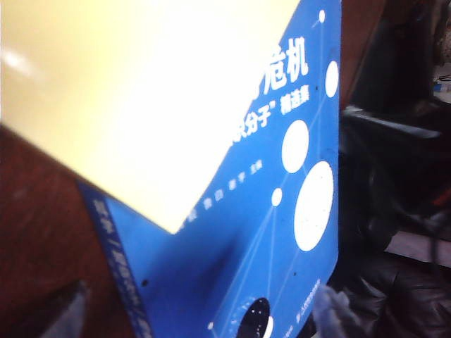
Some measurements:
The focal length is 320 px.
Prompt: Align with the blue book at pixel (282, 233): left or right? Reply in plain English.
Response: With the gripper as reference, the blue book at pixel (282, 233) sits to the right.

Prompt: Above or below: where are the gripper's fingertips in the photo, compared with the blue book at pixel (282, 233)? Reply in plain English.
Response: The gripper's fingertips appear below the blue book at pixel (282, 233) in the photo.

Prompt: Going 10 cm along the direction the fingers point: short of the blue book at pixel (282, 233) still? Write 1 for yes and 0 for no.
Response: 0

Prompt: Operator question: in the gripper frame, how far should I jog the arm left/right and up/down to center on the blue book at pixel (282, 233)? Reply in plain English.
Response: To center the blue book at pixel (282, 233) on the tool axis, the gripper moves 3.5 cm right and 3.2 cm down.

